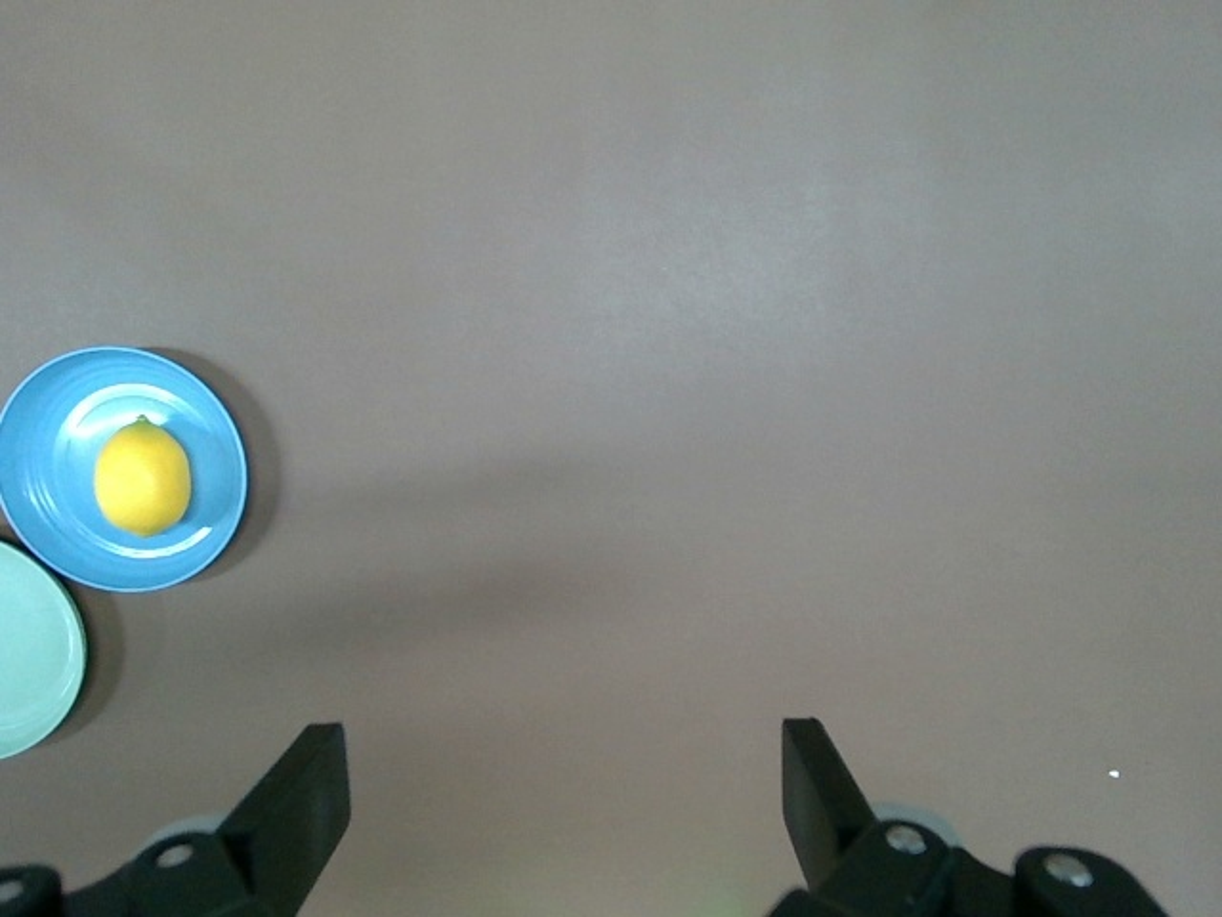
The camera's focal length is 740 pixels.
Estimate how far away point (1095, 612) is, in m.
0.637
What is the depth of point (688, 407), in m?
0.607
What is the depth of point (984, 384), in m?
0.608
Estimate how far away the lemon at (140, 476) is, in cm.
54.6
